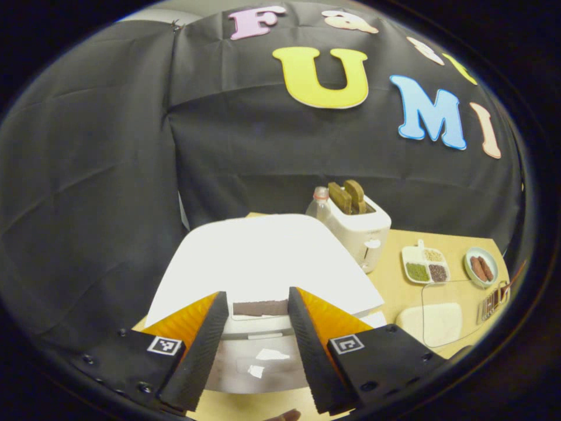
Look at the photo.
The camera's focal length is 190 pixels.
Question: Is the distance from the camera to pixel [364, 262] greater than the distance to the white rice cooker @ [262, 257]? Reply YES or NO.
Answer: YES

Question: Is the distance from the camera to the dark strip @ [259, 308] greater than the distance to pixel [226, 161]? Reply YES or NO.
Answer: NO

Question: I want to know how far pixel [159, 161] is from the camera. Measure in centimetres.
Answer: 63.9

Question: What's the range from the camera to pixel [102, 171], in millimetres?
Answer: 405

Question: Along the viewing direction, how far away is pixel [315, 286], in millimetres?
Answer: 170

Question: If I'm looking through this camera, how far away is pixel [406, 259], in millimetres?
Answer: 431

